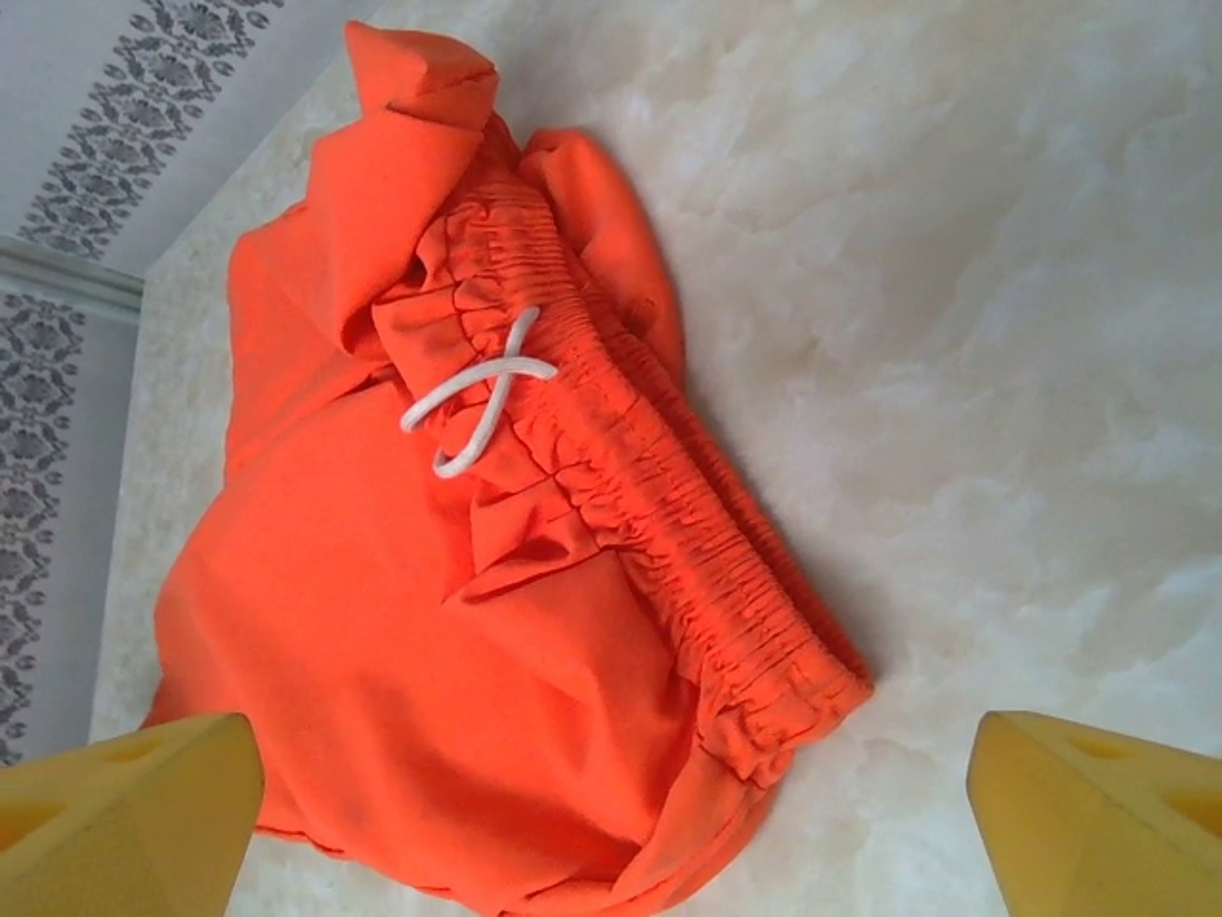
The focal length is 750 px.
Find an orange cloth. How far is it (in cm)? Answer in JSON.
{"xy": [621, 669], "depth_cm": 21.2}
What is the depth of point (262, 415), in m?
0.462
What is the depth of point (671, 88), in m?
0.294
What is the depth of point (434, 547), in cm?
29.4
